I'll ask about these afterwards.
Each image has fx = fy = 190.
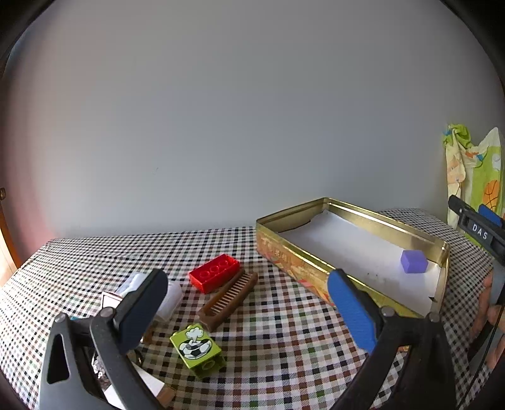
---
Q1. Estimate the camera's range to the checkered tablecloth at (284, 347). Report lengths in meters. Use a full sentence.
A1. The checkered tablecloth at (284, 347) is at a depth of 0.147 meters.

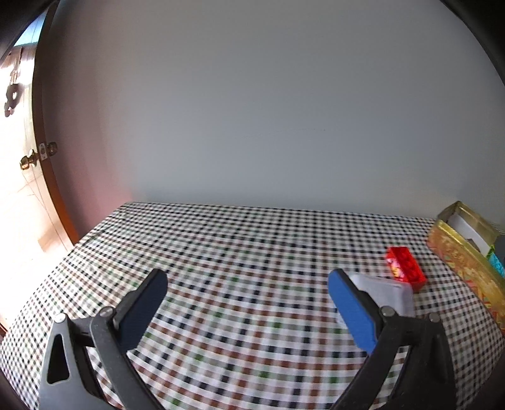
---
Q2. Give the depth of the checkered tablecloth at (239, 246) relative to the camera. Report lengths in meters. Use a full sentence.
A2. The checkered tablecloth at (239, 246) is at a depth of 0.352 meters.

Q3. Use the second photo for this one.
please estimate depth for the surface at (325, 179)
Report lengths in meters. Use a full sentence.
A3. Relative to the camera, the surface at (325, 179) sits at a depth of 0.380 meters.

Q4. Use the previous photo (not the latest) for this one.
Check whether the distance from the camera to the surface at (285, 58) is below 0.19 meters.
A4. no

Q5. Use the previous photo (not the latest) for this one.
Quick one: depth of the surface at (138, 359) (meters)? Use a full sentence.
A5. The surface at (138, 359) appears at a camera distance of 0.121 meters.

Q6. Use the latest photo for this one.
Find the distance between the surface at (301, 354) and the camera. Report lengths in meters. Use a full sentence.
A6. The estimated depth of the surface at (301, 354) from the camera is 0.175 meters.

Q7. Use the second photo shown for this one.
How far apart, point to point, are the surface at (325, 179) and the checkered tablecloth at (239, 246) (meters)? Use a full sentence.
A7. The distance separating the surface at (325, 179) and the checkered tablecloth at (239, 246) is roughly 0.223 meters.

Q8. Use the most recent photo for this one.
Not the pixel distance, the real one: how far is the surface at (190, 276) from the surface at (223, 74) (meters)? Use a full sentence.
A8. distance from the surface at (190, 276) to the surface at (223, 74) is roughly 0.394 meters

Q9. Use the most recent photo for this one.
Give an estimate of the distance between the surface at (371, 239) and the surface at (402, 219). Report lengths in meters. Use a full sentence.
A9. The estimated distance from the surface at (402, 219) to the surface at (371, 239) is 0.138 meters.

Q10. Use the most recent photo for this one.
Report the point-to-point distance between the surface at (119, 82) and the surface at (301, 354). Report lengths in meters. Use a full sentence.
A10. The surface at (119, 82) and the surface at (301, 354) sit about 0.723 meters from each other.

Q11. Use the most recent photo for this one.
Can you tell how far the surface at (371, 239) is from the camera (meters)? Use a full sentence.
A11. The photo places the surface at (371, 239) at a depth of 0.327 meters.

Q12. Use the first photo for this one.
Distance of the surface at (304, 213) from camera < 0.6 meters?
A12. yes

